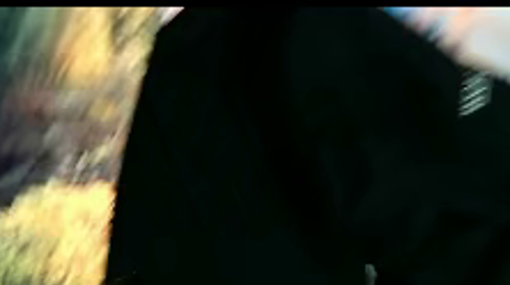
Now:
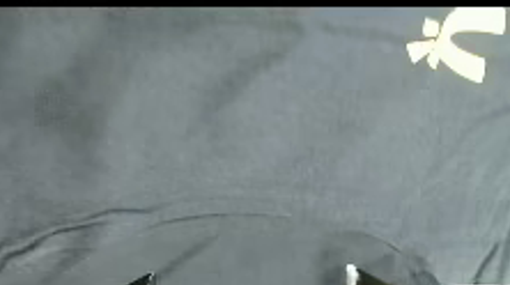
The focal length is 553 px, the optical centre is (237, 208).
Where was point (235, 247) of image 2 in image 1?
out of view
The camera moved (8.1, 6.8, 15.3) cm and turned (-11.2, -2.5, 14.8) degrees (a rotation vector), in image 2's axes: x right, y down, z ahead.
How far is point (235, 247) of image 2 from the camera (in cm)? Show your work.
Same point in image 1: out of view, so can't triangulate
Depth ≈ 24.4 cm
